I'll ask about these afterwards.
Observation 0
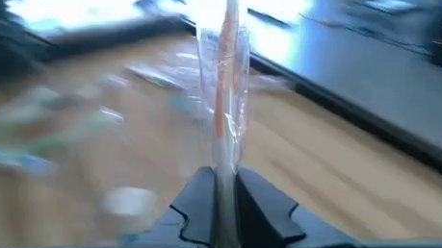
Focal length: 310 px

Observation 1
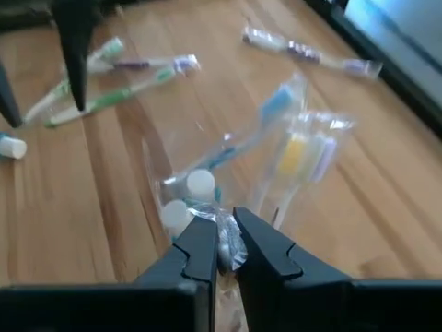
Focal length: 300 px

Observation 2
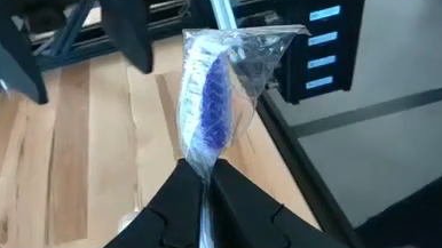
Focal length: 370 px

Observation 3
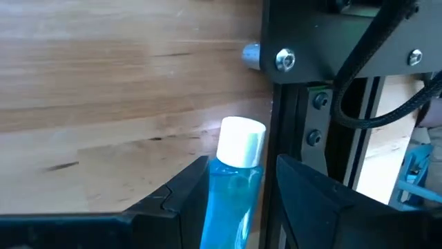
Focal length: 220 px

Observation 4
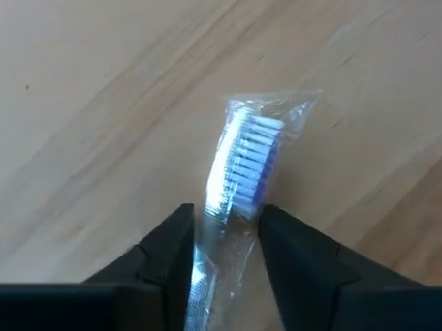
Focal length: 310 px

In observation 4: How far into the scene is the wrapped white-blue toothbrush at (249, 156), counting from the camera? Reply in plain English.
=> Looking through the camera, the wrapped white-blue toothbrush at (249, 156) is about 0.088 m away.
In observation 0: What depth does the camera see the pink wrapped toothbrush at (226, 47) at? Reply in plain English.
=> The distance from the camera to the pink wrapped toothbrush at (226, 47) comes out to 0.120 m.
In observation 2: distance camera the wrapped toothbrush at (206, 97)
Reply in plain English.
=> The wrapped toothbrush at (206, 97) lies at roughly 0.089 m from the camera.
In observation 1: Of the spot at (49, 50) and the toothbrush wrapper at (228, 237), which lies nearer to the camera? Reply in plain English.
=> Comparing how far the spot at (49, 50) and the toothbrush wrapper at (228, 237) are from the camera, the nearer is the toothbrush wrapper at (228, 237).
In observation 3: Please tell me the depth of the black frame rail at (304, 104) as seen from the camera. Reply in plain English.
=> Measured from the camera, the black frame rail at (304, 104) is 0.109 m away.
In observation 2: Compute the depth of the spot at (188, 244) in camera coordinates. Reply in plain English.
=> The range from the camera to the spot at (188, 244) is 0.061 m.
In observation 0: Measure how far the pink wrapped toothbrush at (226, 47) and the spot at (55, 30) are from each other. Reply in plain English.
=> The actual distance between the pink wrapped toothbrush at (226, 47) and the spot at (55, 30) is close to 0.599 m.
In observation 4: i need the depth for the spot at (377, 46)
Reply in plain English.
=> From where the picture was taken, the spot at (377, 46) is about 0.091 m away.
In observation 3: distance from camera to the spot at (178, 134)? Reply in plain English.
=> The distance from the camera to the spot at (178, 134) comes out to 0.116 m.
